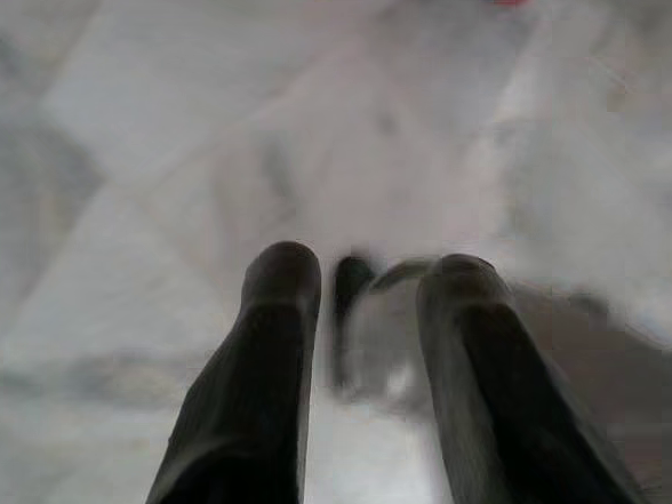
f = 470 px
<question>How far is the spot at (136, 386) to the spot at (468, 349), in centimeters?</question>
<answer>About 68.8 centimeters.</answer>
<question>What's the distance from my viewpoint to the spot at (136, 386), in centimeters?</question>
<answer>About 66.1 centimeters.</answer>
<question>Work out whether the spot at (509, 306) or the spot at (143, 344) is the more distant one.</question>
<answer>The spot at (143, 344).</answer>
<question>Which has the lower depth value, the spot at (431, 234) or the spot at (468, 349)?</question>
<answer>The spot at (468, 349).</answer>
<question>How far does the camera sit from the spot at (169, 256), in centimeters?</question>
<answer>About 66.7 centimeters.</answer>
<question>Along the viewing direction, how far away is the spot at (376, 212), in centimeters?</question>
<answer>About 67.7 centimeters.</answer>
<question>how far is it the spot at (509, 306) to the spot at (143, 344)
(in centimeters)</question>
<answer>About 66.8 centimeters.</answer>
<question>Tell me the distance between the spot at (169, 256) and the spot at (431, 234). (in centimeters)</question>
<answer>About 37.8 centimeters.</answer>
